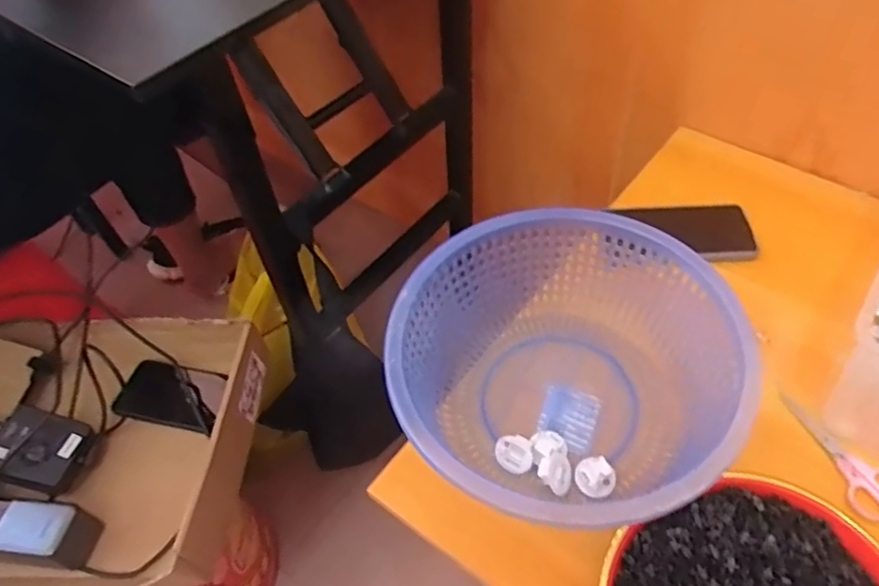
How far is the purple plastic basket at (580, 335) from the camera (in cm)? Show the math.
Edge pixels: (383, 364), (762, 364)
Real size: about 31.9 cm
Size in the image = 762 - 383 = 379 px
Focal length: about 610 px
Distance = focal length * real size / size in the image = 610 * 31.9 / 379 = 51.3 cm
